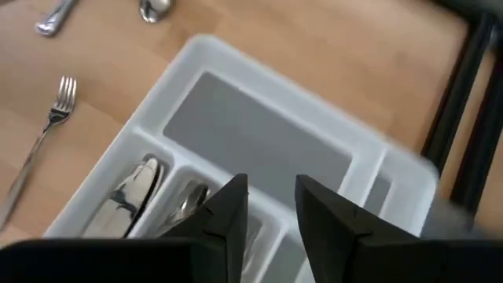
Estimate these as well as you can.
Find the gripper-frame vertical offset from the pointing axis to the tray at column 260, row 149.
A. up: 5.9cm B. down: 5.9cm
B.

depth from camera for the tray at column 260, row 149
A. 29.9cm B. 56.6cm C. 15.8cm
A.

